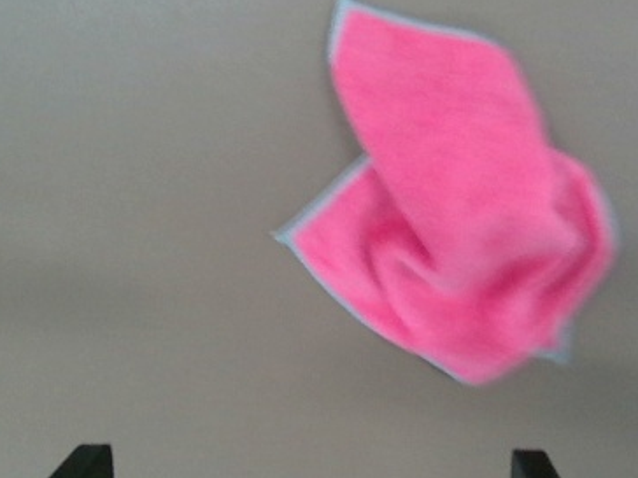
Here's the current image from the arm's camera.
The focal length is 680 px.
Width-wise, the pink cloth @ (x=461, y=240) comes in at 6.8 inches.
